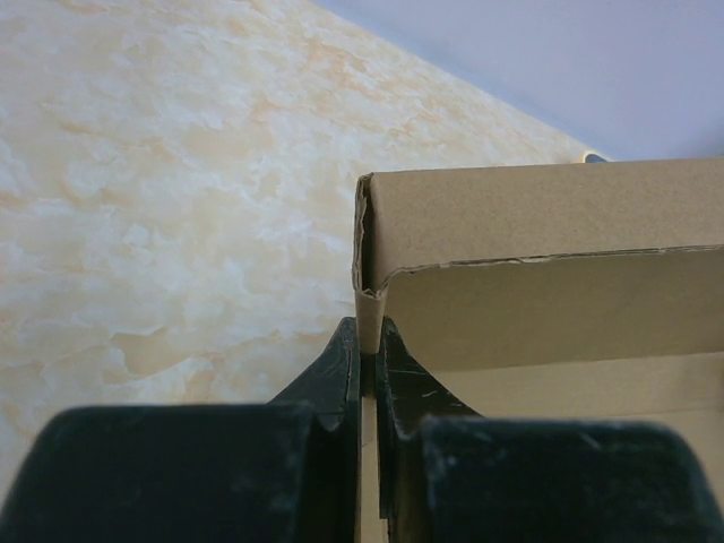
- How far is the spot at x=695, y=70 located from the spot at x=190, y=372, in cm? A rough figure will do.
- 77 centimetres
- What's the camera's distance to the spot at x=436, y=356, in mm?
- 193 millimetres
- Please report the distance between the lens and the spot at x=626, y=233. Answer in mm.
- 91 millimetres
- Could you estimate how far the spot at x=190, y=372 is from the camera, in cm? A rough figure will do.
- 26 centimetres
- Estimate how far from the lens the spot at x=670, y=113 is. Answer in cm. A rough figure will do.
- 69 centimetres
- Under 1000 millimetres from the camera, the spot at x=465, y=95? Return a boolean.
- True
